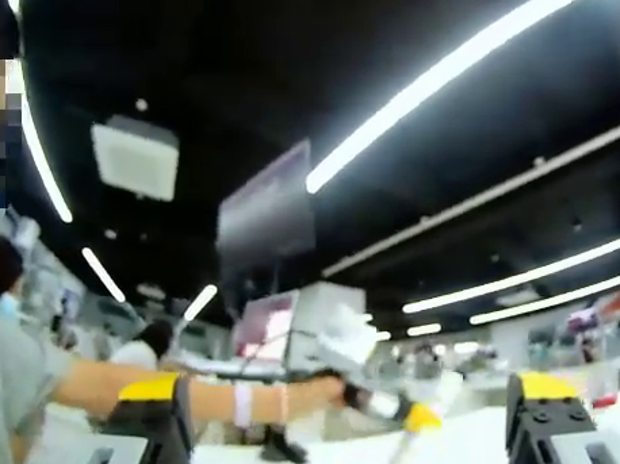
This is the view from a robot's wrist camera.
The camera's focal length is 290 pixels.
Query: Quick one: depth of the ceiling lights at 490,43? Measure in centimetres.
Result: The ceiling lights at 490,43 sits about 116.6 cm away.
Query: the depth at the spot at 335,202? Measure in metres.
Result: Estimated at 3.431 m.
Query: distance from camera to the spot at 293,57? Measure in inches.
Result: It's roughly 74.9 in from the lens.
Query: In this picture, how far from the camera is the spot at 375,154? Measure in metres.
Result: 2.713 m from the camera.
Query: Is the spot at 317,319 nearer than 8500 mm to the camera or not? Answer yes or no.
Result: Yes
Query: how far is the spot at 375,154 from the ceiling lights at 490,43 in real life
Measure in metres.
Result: approx 1.632 m
